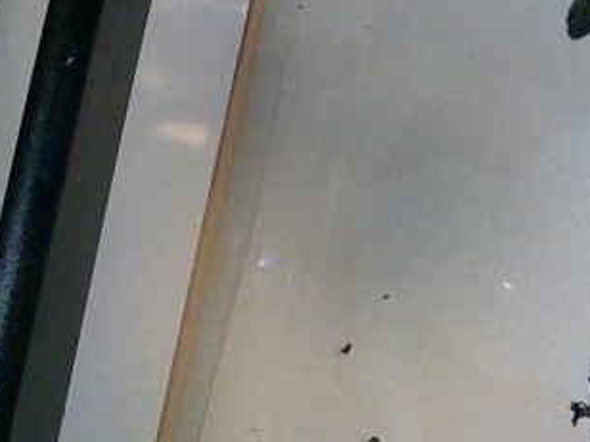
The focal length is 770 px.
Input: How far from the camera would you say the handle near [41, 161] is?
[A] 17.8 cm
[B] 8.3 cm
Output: B
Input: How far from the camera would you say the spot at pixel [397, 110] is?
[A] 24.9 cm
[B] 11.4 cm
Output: A
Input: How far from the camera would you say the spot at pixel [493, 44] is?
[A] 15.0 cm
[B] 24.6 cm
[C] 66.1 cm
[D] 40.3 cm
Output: B
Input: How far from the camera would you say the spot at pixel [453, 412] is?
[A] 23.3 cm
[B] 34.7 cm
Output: A
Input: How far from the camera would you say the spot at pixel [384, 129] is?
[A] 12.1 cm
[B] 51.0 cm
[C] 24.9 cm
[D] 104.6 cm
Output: C
